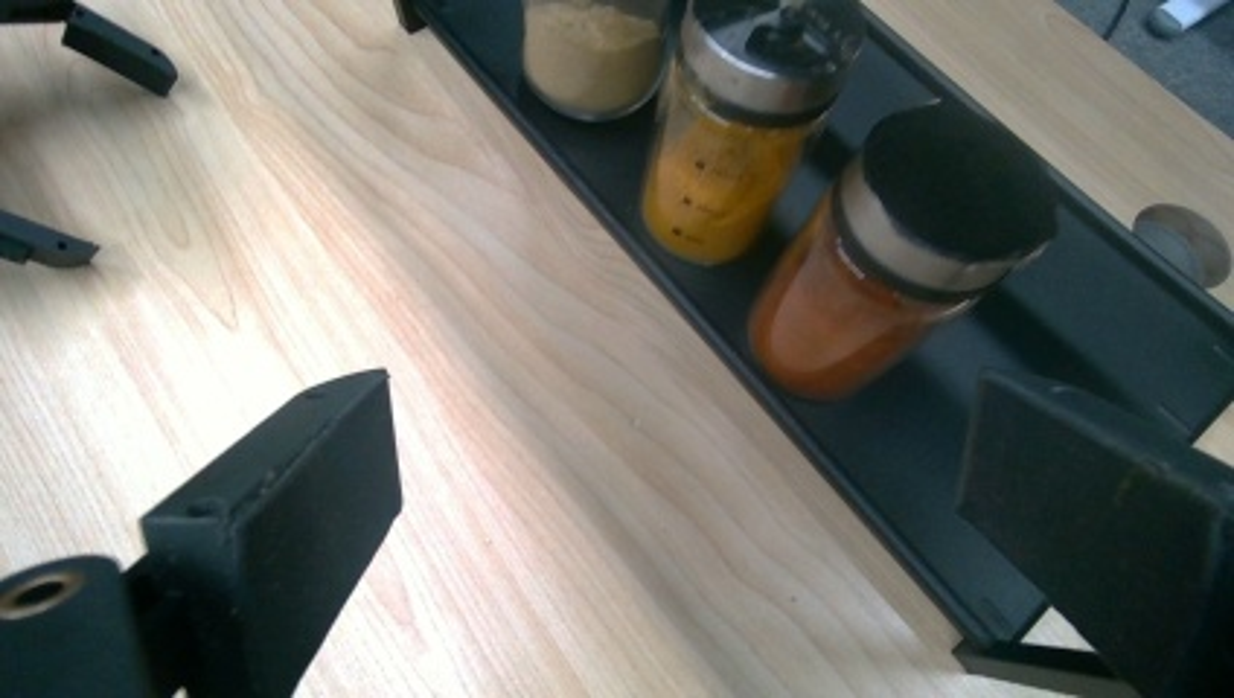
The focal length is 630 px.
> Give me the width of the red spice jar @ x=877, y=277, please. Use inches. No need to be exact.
2
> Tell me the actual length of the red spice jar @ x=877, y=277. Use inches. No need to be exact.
5
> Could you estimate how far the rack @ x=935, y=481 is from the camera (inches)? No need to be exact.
11
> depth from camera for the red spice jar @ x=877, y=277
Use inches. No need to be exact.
8
